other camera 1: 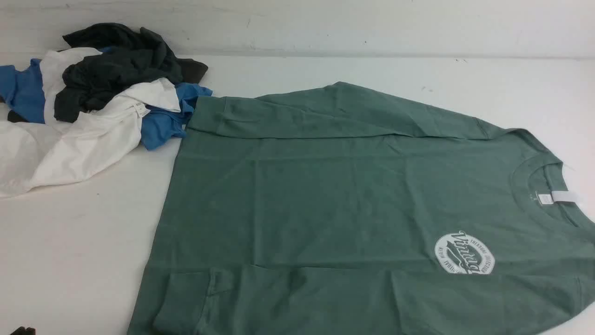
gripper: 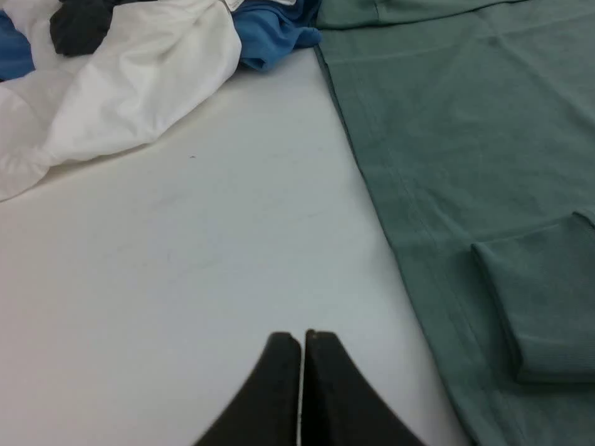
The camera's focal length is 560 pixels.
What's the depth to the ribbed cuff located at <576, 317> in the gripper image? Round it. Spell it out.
Twenty-five centimetres.

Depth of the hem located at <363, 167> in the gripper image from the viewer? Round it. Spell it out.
Thirty-seven centimetres.

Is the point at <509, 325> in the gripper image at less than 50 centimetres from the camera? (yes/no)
Yes.

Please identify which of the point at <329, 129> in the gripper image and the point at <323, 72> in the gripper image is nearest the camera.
The point at <329, 129> in the gripper image.

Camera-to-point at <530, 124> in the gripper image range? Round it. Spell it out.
Thirty-six centimetres.

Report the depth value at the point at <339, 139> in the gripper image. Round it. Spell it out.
Forty centimetres.

